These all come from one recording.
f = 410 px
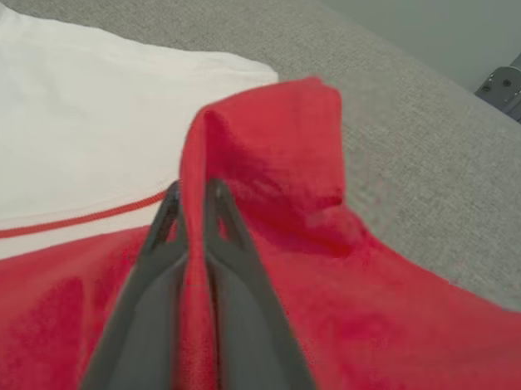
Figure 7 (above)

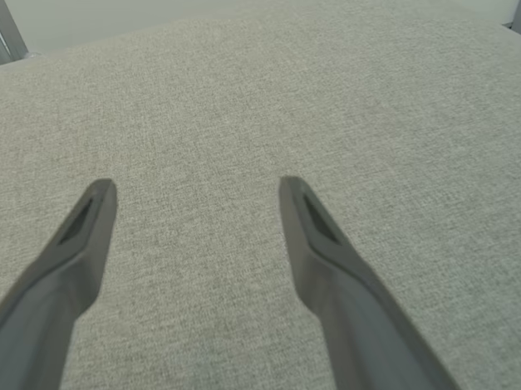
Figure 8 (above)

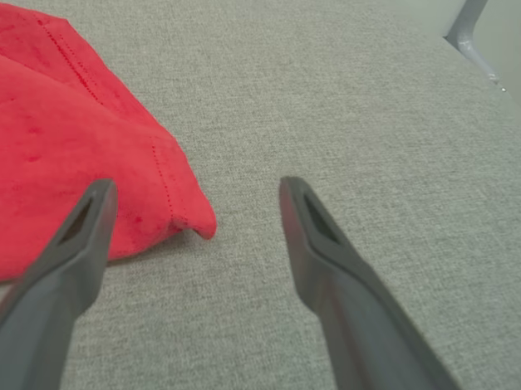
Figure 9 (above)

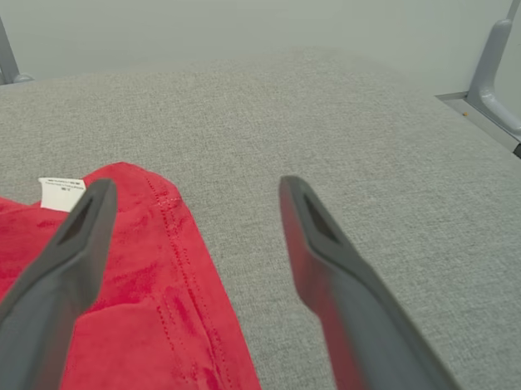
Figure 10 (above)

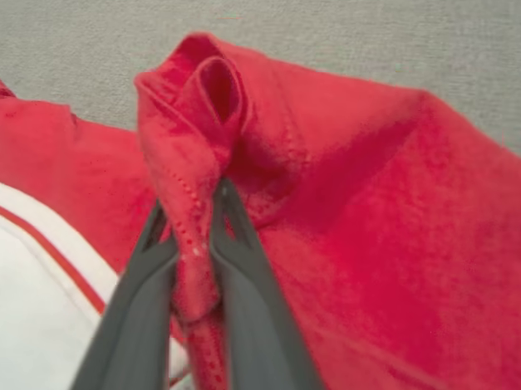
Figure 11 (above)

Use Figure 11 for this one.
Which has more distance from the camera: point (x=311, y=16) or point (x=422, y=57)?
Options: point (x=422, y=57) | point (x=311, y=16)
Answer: point (x=311, y=16)
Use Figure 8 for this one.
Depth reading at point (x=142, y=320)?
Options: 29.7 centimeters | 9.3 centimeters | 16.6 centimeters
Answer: 16.6 centimeters
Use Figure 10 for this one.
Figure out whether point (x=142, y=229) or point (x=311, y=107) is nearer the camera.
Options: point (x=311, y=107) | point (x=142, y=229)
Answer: point (x=142, y=229)
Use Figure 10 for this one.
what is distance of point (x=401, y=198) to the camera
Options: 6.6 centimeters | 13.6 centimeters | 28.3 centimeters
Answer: 28.3 centimeters
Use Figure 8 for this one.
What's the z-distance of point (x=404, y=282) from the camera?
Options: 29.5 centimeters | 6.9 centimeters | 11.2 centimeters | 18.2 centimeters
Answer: 18.2 centimeters
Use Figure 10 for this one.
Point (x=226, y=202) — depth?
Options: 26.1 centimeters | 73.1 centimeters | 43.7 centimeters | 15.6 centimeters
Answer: 26.1 centimeters
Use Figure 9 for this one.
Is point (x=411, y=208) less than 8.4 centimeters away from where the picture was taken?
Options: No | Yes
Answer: No
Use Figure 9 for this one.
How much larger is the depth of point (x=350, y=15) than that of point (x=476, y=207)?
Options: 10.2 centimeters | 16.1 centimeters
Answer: 10.2 centimeters
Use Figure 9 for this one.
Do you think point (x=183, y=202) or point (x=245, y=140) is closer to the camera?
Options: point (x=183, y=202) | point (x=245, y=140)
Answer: point (x=183, y=202)
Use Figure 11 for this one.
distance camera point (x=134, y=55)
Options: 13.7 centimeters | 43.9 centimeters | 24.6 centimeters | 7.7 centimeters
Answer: 24.6 centimeters
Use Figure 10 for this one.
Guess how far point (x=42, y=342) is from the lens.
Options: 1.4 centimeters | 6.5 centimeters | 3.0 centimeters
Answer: 6.5 centimeters
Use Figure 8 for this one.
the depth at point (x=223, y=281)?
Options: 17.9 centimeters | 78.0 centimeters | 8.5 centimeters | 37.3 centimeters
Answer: 17.9 centimeters
